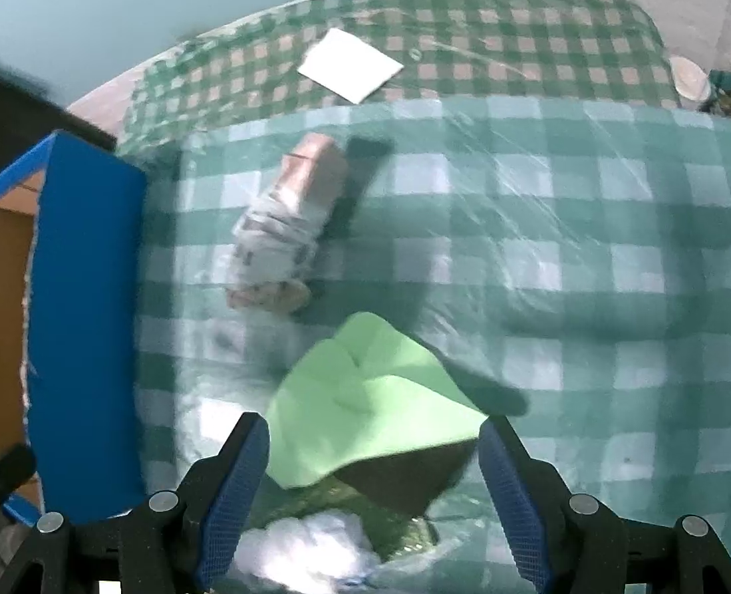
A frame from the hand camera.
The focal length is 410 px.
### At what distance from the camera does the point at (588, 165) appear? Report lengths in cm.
That's 22.7 centimetres.

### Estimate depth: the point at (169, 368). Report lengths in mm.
Close to 296 millimetres.

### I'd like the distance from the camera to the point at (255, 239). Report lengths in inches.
Depth: 8.9 inches.

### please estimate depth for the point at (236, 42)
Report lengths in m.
The depth is 0.738 metres.

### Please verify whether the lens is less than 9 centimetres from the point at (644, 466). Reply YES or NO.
NO

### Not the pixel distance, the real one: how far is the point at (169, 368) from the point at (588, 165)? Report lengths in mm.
About 337 millimetres, straight-line.

